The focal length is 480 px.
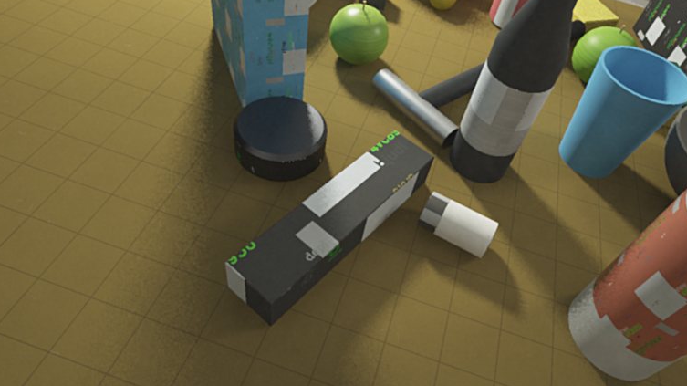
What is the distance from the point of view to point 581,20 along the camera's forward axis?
25.86 inches

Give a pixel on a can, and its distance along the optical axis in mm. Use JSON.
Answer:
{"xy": [279, 138], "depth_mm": 429}

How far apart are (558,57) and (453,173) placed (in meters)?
0.153

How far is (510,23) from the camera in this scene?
37.1 cm

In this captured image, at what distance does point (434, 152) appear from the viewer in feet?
1.608

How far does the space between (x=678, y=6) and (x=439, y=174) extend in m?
0.443

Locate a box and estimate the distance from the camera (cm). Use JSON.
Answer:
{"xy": [326, 227], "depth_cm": 37.2}

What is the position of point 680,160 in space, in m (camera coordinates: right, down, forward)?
(0.318, -0.031, 0.440)

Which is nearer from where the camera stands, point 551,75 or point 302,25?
point 551,75

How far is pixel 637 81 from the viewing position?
468mm

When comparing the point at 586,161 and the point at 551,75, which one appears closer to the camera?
the point at 551,75

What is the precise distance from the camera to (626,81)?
473 millimetres

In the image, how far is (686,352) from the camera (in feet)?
1.041

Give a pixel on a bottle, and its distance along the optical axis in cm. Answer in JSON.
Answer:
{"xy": [521, 70], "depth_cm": 36.9}

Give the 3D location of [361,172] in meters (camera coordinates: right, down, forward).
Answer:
(0.016, -0.018, 0.412)

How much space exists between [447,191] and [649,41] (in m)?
0.452

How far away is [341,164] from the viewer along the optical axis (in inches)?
18.31

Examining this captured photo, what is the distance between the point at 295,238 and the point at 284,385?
101 millimetres

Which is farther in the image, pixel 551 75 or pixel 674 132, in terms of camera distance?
pixel 674 132

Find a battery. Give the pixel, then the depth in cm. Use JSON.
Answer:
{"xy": [457, 224], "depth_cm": 39.8}

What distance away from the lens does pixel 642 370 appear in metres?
0.344
